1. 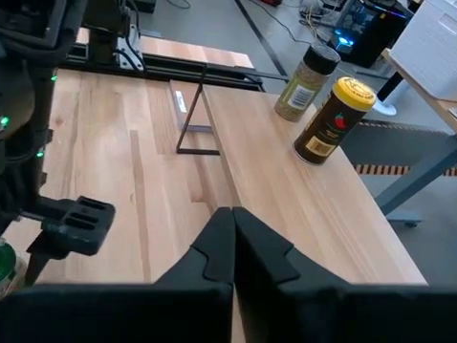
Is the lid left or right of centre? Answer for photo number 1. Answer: right
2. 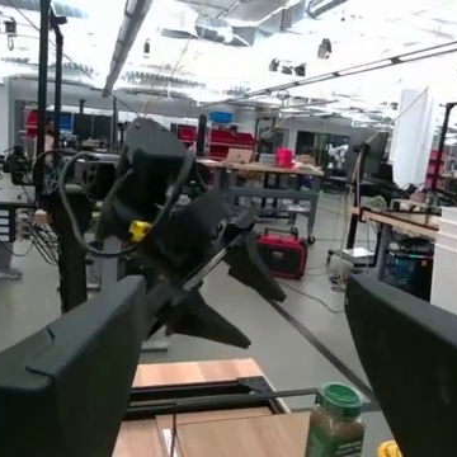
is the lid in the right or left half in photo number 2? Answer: right
